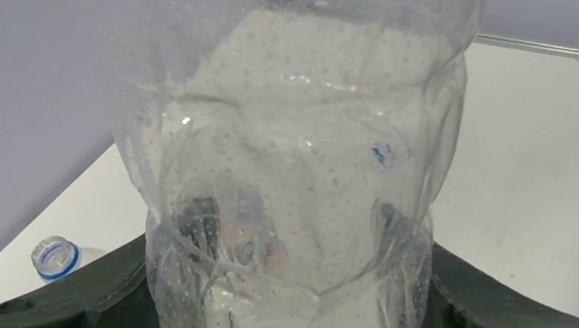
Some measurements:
Of the point at (568,72) and the point at (514,229), which has the smaller depth?
A: the point at (568,72)
B: the point at (514,229)
B: the point at (514,229)

Of the point at (472,192) and the point at (574,70), which has the smaller depth?
A: the point at (472,192)
B: the point at (574,70)
A: the point at (472,192)

Of the point at (558,70) and the point at (547,200), which has the smaller depth?
A: the point at (547,200)
B: the point at (558,70)
A: the point at (547,200)

What's the z-distance of the point at (134,307) from the camera?
A: 13cm
B: 8cm
C: 5cm
B: 8cm

